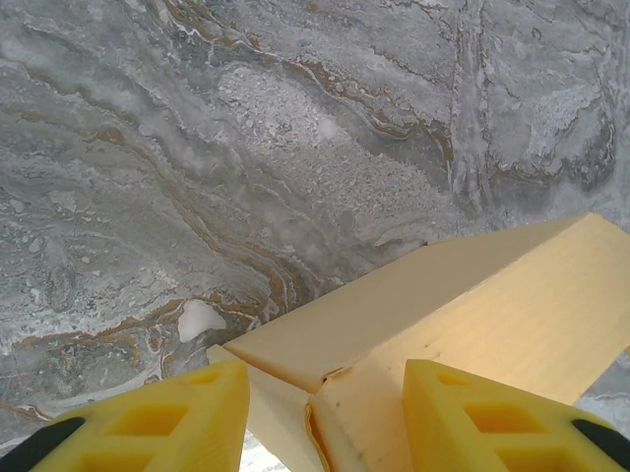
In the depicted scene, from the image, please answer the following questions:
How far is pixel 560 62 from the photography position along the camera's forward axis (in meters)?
0.36

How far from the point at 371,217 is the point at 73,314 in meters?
0.16

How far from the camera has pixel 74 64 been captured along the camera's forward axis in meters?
0.17

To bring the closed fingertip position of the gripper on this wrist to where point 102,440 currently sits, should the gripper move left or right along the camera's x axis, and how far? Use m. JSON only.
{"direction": "left", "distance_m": 0.034}

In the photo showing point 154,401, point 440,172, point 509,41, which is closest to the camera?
point 154,401

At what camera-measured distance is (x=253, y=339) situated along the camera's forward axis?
0.541 feet

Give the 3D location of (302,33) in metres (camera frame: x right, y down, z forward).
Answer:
(-0.010, -0.119, 0.224)

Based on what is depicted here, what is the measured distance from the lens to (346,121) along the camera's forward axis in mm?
233

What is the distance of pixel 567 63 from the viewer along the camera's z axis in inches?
14.49

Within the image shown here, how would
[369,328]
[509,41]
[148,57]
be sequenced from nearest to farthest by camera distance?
1. [369,328]
2. [148,57]
3. [509,41]

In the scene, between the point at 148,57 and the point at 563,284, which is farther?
the point at 148,57

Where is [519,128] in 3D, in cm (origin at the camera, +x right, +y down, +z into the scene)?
(16.5, -9.0, 31.8)

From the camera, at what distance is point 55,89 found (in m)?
0.16

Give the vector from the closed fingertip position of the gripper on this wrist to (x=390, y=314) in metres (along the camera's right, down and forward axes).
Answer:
(0.023, -0.009, 0.039)

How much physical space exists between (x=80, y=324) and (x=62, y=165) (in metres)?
0.07

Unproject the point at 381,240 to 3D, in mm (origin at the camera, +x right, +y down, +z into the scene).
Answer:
(37, 2, 235)

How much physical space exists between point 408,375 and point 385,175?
172mm

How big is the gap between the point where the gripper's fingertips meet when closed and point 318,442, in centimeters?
1.7

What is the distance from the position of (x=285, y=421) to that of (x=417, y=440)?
46mm

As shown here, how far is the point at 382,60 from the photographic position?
0.828ft

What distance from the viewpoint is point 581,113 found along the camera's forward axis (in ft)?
1.22

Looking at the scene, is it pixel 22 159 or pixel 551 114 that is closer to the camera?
pixel 22 159

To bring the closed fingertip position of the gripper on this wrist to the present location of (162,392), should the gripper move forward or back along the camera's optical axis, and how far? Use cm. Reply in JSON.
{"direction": "back", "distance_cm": 2.0}

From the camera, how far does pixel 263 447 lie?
18.6cm

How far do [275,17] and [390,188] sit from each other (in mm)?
120

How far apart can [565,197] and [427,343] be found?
304 mm

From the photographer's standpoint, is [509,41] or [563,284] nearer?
[563,284]
